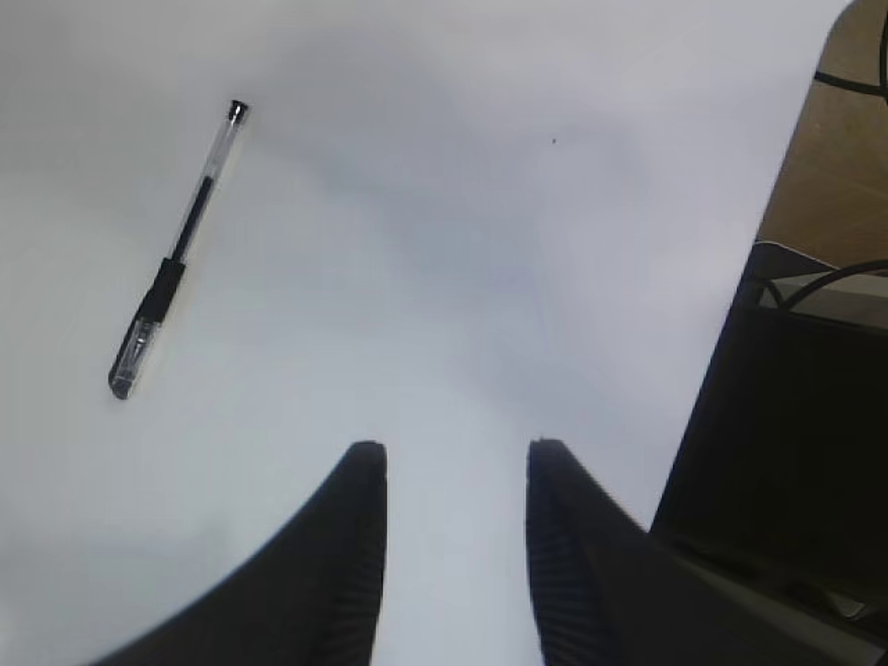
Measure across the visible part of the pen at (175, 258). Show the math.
Physical span ≈ 15.0 cm
Edges: (114, 394), (245, 105)
Span in the image = √((245 - 114)² + (394 - 105)²) = 317 px
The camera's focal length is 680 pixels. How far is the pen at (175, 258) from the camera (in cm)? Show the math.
Depth = focal length × physical span / span in the image = 680 × 15.0 / 317 = 32.2 cm
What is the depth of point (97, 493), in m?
0.318
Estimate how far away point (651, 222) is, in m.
0.318
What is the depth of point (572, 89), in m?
0.328
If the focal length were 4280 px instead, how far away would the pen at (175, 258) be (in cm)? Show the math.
Depth = focal length × physical span / span in the image = 4280 × 15.0 / 317 = 202.5 cm
